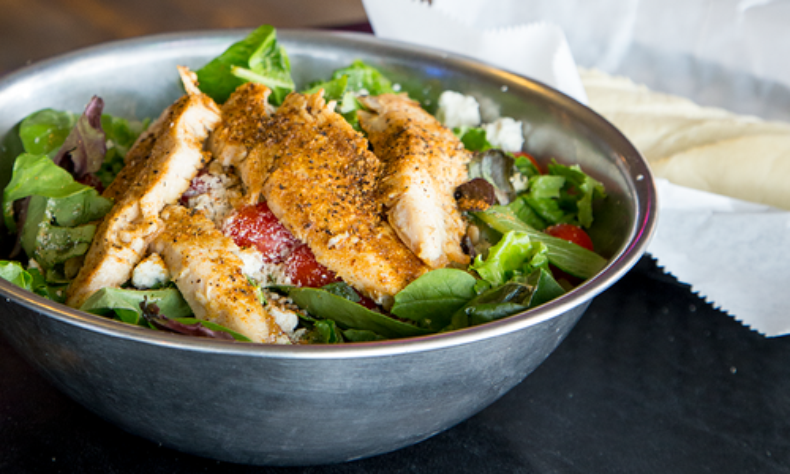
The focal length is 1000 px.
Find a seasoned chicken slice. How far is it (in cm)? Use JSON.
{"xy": [146, 191], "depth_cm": 36.4}
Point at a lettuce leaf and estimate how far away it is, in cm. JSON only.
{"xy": [507, 299], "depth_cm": 33.8}
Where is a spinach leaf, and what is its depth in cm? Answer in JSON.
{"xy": [349, 313], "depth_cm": 34.2}
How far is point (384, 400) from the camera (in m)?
0.31
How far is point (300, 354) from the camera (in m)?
0.28
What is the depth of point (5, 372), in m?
0.38
